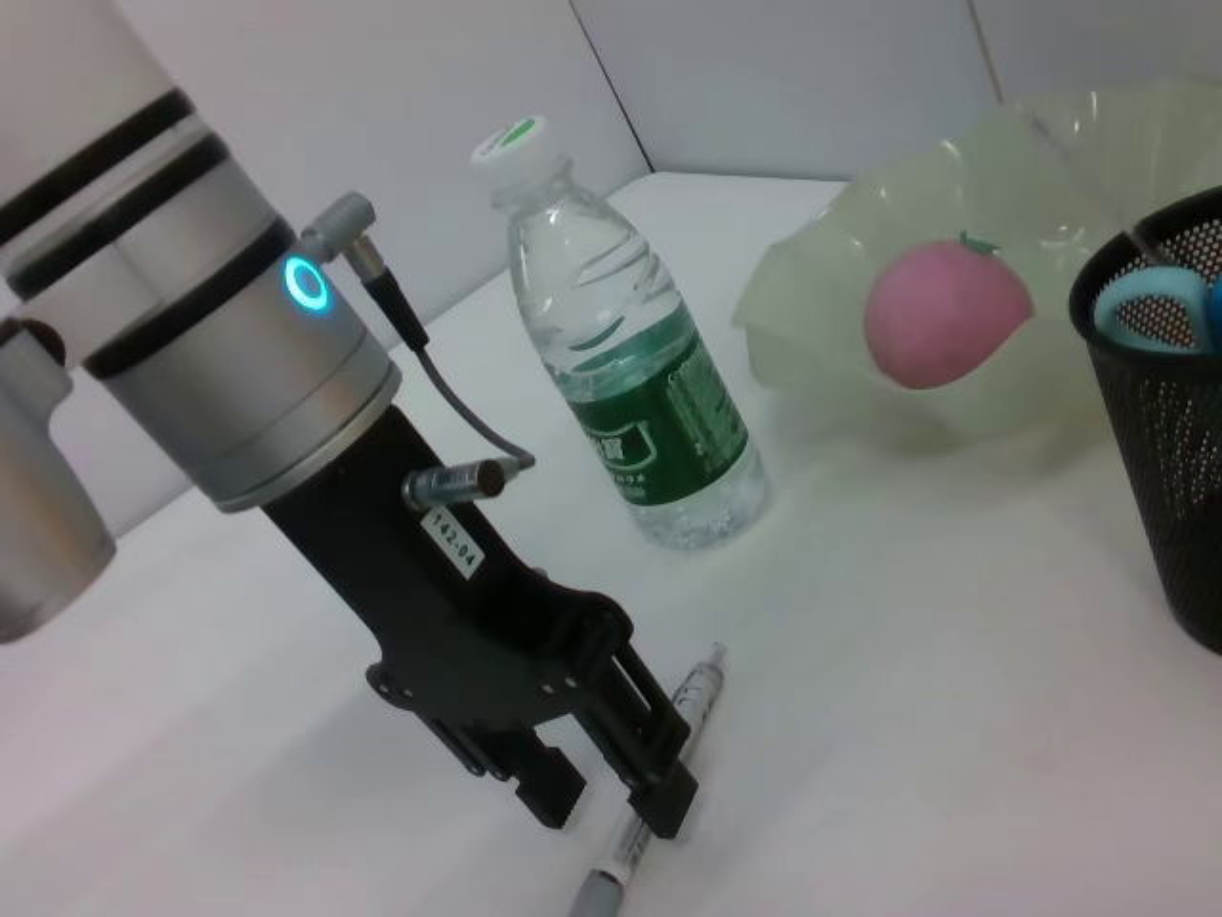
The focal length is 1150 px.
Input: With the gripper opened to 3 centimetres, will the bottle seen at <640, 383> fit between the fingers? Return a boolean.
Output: false
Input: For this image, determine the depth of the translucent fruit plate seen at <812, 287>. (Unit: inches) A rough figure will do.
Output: 21 inches
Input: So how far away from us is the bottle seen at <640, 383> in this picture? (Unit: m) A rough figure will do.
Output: 0.43 metres
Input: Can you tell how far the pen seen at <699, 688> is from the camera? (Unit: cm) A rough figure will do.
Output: 40 centimetres
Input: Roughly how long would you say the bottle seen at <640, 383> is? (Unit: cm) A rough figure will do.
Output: 18 centimetres
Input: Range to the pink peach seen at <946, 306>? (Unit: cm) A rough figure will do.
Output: 44 centimetres
